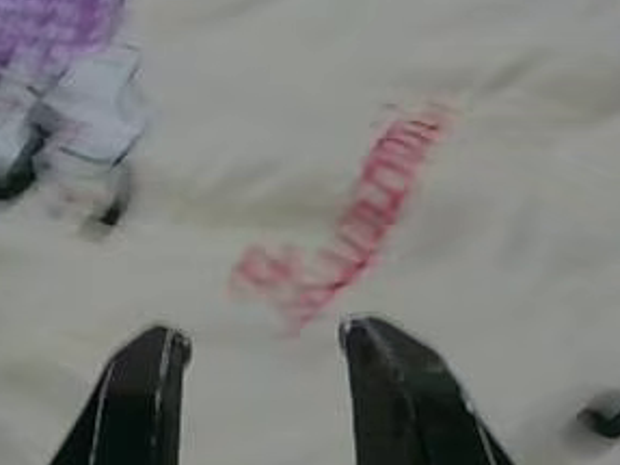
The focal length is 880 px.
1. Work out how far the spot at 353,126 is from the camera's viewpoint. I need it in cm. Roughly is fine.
It's about 40 centimeters away.
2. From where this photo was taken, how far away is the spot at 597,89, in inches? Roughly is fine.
The camera is 16 inches from the spot at 597,89.
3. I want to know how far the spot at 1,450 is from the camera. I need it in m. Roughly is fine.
It's roughly 0.35 meters from the lens.
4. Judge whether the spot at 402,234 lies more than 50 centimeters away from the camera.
No
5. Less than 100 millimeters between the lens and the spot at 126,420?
Yes
